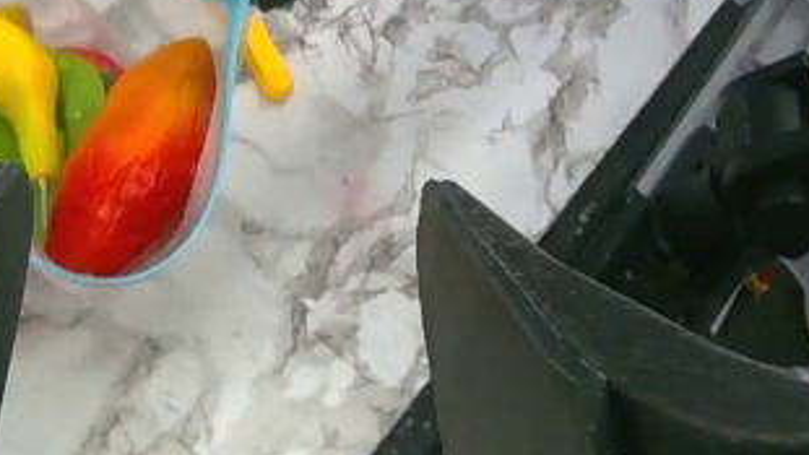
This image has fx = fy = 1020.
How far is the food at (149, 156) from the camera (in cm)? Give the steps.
True size ~ 8.9 cm
Edge pixels: (77, 272), (212, 59)
Size in pixels = sqrt((212 - 77)**2 + (272 - 59)**2) = 252 px
Distance = focal length * true size / size in pixels = 1020 * 8.9 / 252 = 36.0 cm
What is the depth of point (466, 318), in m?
0.116
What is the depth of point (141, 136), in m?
0.365
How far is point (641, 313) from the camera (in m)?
0.094
